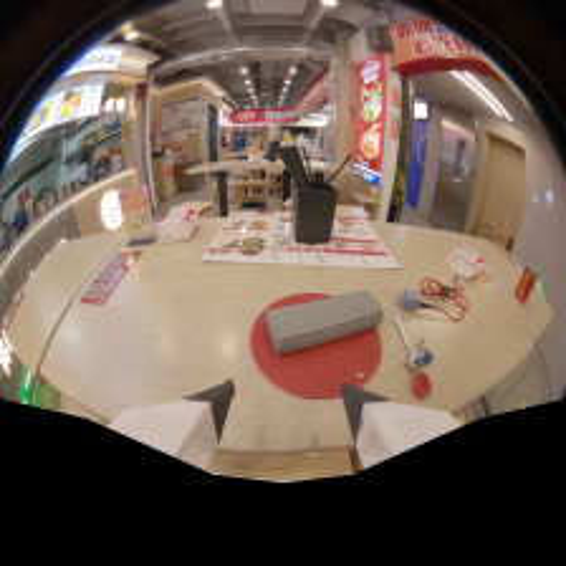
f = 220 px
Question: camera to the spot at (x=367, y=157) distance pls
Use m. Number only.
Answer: 2.095

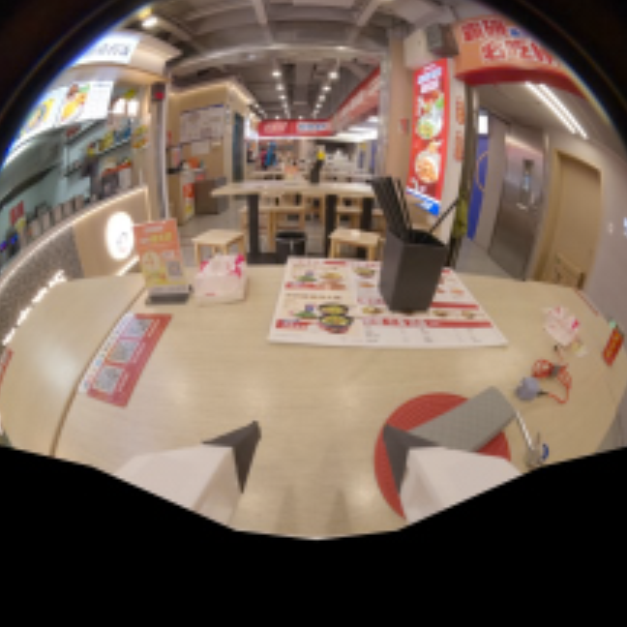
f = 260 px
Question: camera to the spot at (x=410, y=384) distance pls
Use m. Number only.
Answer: 0.301

